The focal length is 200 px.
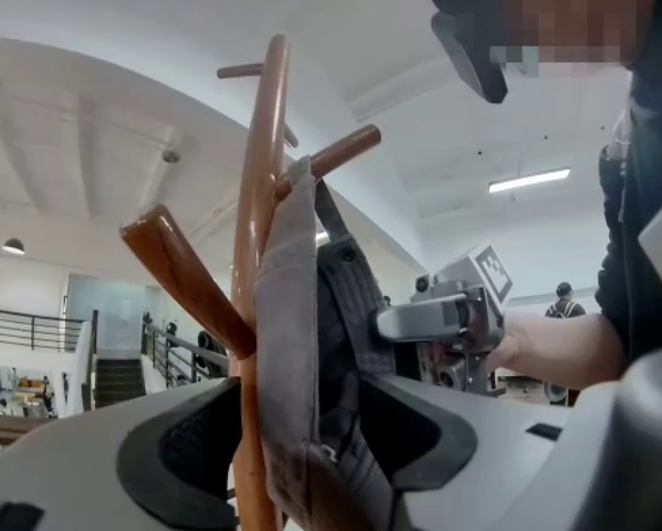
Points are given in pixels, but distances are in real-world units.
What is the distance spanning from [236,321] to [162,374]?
169.21 inches

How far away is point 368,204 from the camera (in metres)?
1.81

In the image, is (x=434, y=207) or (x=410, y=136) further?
(x=434, y=207)

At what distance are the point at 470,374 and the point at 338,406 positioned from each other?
0.429ft

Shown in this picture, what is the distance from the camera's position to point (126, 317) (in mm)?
3600

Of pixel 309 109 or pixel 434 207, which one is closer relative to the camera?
pixel 309 109

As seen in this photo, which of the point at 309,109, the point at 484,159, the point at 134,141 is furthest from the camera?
the point at 484,159

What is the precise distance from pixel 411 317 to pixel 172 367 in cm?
344.6

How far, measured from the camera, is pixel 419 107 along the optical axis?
195.4 centimetres

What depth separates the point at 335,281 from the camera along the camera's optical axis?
15.3cm

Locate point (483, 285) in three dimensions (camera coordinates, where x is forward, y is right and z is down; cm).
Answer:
(17.6, 14.7, 1.8)

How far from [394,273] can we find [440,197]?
173.7 cm

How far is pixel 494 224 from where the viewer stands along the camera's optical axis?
10.784 feet

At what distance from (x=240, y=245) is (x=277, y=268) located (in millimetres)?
39

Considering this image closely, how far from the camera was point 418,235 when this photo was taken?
137.90 inches

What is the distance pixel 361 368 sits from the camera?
151 mm

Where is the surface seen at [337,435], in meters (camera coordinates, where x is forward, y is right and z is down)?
(0.131, 0.008, 0.131)

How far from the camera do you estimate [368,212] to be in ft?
5.82

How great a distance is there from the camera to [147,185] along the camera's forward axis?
94.62 inches

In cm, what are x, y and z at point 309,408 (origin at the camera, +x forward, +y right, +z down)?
(8.3, -0.9, 6.7)

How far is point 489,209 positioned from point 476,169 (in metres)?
1.07

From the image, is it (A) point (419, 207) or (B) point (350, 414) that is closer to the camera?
(B) point (350, 414)

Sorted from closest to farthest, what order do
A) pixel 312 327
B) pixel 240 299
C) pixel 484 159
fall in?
1. pixel 312 327
2. pixel 240 299
3. pixel 484 159
